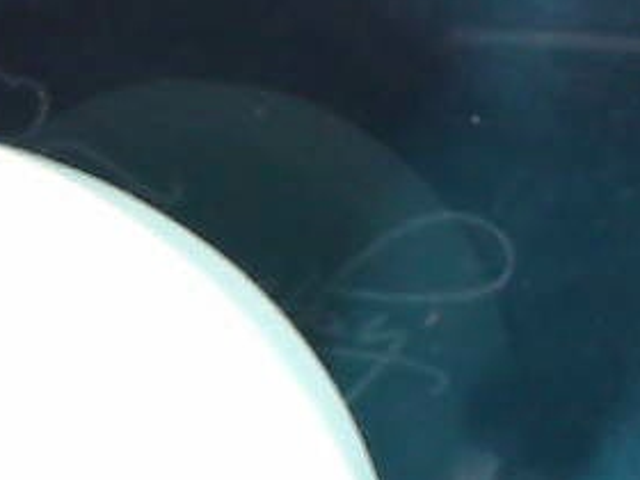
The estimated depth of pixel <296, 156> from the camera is 148 millimeters.
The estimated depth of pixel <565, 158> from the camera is 140 millimeters.
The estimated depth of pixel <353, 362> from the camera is 151 millimeters.
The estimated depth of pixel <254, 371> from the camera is 105 millimeters.
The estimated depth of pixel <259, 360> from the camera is 105 millimeters.
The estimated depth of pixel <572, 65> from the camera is 138 millimeters.
